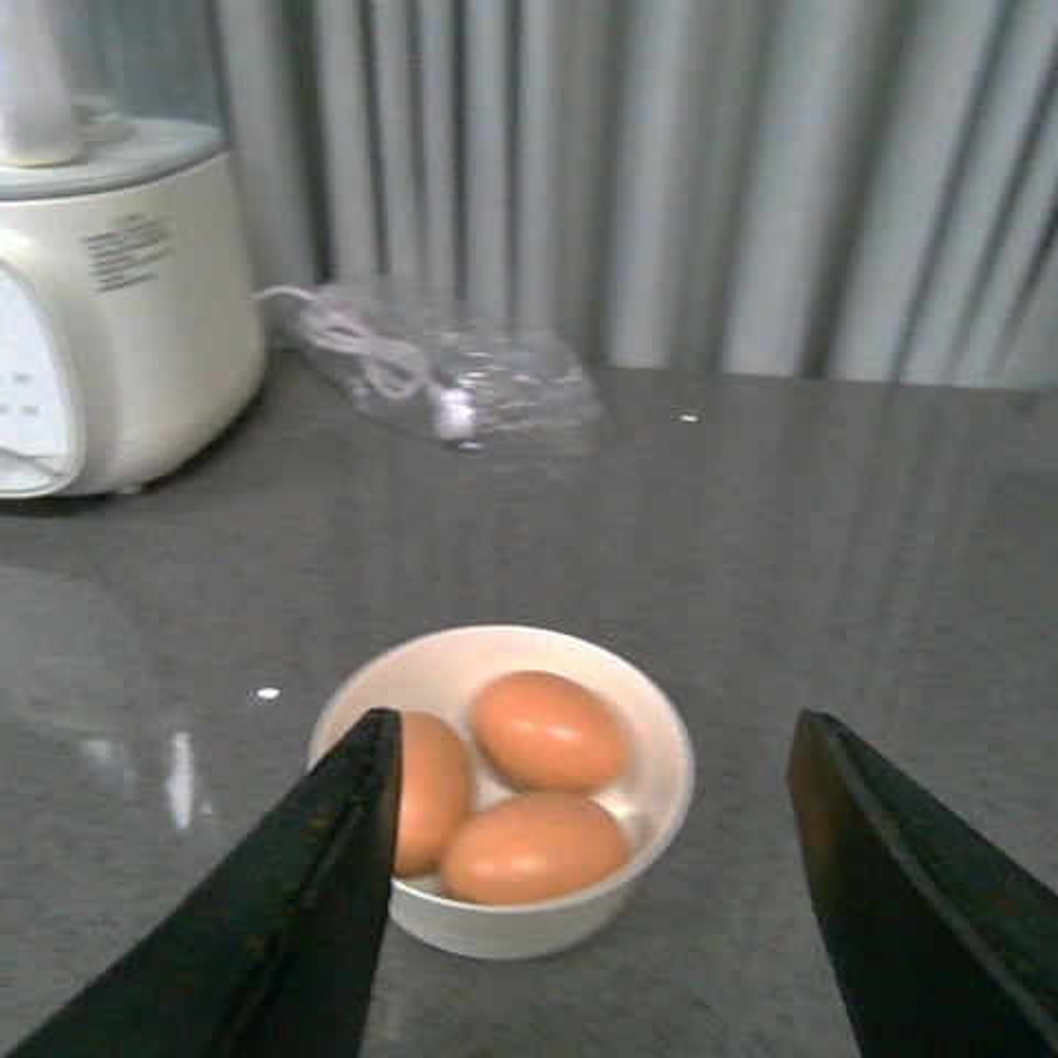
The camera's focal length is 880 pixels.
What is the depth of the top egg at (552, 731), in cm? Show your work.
Actual span: about 5.2 cm
Edges: (472, 731), (622, 731)
Apparent span = 622 - 472 = 150 px
Depth = focal length * actual span / apparent span = 880 * 5.2 / 150 = 30.5 cm
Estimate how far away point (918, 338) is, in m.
0.649
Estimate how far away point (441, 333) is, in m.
0.568
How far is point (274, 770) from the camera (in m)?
0.329
